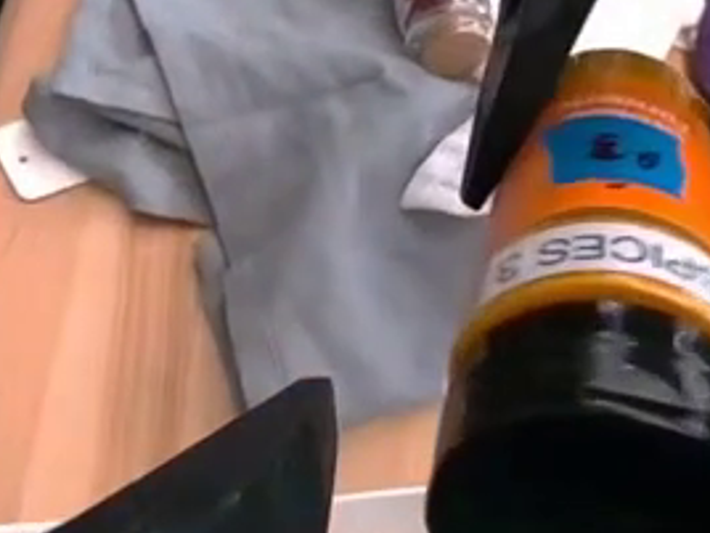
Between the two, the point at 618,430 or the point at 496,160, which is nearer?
the point at 618,430

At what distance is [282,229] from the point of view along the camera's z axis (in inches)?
12.94

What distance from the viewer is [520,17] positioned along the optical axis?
16.1 cm

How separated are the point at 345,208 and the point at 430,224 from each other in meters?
0.036

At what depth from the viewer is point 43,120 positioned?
340mm

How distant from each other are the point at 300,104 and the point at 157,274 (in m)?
0.088

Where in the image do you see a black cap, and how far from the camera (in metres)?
(602, 475), 0.103 metres

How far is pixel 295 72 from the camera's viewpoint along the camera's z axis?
35.7 cm

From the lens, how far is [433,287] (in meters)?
0.336

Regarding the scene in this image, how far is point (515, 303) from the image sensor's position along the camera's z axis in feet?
0.394

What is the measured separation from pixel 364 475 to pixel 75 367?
10.9cm

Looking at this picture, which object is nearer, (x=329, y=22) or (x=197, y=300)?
(x=197, y=300)

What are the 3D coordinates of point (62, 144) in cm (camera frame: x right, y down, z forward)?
(-11.0, -4.6, 34.3)

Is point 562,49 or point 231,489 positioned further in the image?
point 562,49

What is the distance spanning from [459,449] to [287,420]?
2.6cm

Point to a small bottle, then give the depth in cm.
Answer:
[446,3], 36.4 cm

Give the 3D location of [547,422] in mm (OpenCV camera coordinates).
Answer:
(23, 19, 101)

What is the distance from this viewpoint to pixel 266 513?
0.270 feet

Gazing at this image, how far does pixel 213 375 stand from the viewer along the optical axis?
0.322 meters
